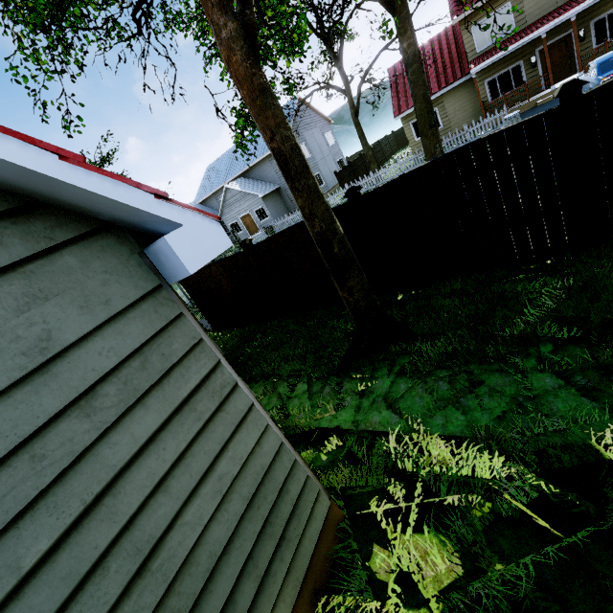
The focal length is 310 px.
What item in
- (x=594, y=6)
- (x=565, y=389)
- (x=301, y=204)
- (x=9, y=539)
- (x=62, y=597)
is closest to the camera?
(x=9, y=539)

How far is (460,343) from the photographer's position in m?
4.66

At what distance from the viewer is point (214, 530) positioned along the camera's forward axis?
2.19m

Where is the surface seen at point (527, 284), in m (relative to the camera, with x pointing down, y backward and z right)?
(-0.36, -5.18, 3.73)

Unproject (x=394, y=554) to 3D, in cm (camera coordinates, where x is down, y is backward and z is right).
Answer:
(229, -284, 81)

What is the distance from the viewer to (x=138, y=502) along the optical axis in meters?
1.85

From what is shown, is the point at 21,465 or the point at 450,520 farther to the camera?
the point at 450,520

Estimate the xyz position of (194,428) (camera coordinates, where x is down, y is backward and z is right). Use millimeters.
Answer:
(882, -2213, -806)

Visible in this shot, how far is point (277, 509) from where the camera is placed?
266 centimetres

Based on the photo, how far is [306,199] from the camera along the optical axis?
4730mm

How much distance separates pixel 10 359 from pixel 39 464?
1.80 ft

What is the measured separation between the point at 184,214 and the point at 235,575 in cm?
264

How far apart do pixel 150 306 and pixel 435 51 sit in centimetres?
2842

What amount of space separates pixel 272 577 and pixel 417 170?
5939mm

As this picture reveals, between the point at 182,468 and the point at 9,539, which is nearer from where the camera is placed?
the point at 9,539

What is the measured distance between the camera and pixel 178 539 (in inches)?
78.5

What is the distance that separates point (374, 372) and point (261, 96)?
14.7ft

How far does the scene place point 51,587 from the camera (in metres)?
1.50

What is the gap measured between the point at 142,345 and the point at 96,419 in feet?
1.62

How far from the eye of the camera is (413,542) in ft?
9.77

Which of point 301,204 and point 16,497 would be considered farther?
point 301,204

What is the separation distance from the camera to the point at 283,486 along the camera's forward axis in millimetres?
2764

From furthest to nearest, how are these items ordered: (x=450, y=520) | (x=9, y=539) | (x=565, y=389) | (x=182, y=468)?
(x=565, y=389), (x=450, y=520), (x=182, y=468), (x=9, y=539)
